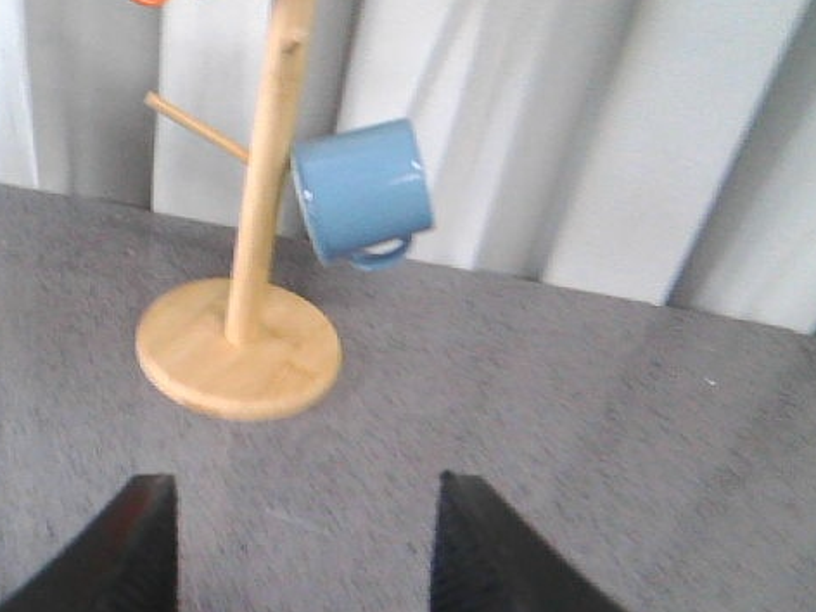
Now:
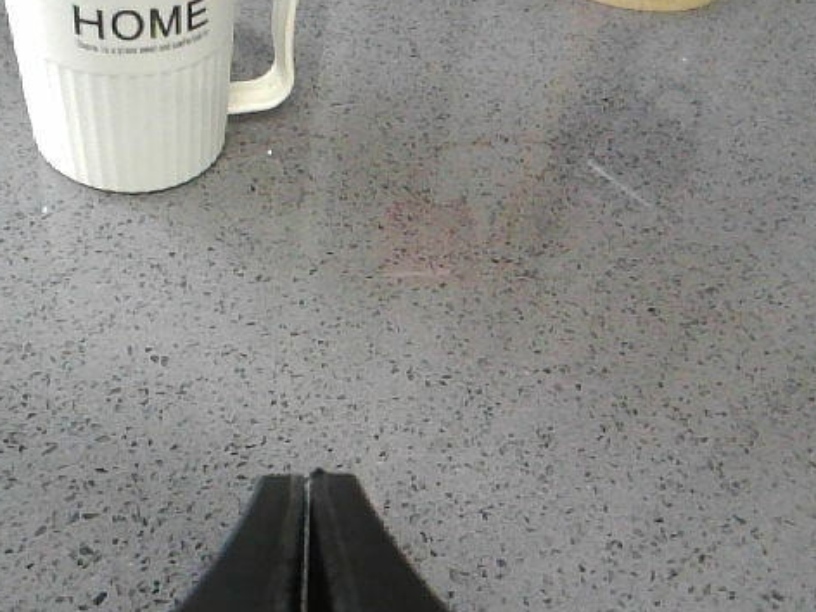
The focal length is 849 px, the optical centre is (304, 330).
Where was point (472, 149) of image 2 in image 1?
out of view
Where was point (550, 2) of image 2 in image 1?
[184, 430]
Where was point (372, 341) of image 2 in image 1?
out of view
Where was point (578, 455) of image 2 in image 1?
out of view
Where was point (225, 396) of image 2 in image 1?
out of view
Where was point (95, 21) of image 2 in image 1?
out of view
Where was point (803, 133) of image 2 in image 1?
[413, 539]
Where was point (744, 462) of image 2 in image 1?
out of view
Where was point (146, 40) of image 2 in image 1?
out of view
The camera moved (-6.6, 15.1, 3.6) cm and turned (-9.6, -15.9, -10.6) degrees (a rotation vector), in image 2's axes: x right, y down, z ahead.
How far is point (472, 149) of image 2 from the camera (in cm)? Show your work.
In image 1: out of view, so can't triangulate
Estimated depth ~ 37.2 cm
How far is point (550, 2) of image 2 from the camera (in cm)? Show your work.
In image 1: (184, 430)
Lens distortion: small
Without the rotation = (184, 430) rotated by (9.6, 15.9, 10.6) degrees = (417, 285)
Disparity in y = 285 - 2 = 283 px
Pixels from centre = 285 - 330 = -45 px
Depth = (focal length * move down - pixels from centre * move ahead) / disparity = (849 * 15.1 - (-45) * 3.6) / 283 = (12819.9 - (-162)) / 283 = 12981.9 / 283 = 45.9 cm
